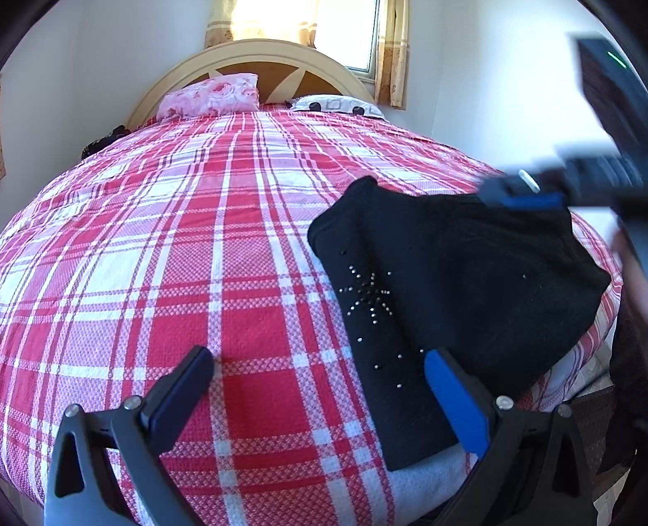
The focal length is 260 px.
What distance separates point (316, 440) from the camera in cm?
8.6

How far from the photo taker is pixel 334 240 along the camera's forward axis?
15.6 centimetres

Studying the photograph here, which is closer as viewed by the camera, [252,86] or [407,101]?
[252,86]

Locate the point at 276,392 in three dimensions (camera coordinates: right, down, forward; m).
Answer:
(-0.021, 0.057, 0.101)

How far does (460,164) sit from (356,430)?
724 mm

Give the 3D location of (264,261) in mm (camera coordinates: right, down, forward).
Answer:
(-40, -1, 168)

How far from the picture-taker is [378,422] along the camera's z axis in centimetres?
9.2

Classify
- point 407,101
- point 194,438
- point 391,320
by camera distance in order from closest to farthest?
1. point 194,438
2. point 391,320
3. point 407,101

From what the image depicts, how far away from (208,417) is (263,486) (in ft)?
0.123

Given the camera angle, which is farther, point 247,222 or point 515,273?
point 247,222

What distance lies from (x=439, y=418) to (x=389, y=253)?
92 millimetres

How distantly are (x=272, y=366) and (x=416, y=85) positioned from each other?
240.6cm

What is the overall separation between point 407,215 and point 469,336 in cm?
8.2

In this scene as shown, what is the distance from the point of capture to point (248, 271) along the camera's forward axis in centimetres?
15.9

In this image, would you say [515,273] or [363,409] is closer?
[363,409]

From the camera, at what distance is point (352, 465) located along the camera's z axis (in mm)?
79

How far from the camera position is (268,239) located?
190 millimetres

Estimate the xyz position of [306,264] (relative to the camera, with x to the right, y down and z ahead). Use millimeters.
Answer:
(-12, 1, 171)

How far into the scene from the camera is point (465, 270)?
0.130 m

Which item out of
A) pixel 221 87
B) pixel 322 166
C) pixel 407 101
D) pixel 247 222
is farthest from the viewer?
pixel 407 101

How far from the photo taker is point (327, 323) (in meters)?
0.135

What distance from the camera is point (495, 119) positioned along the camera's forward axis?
4.590 ft
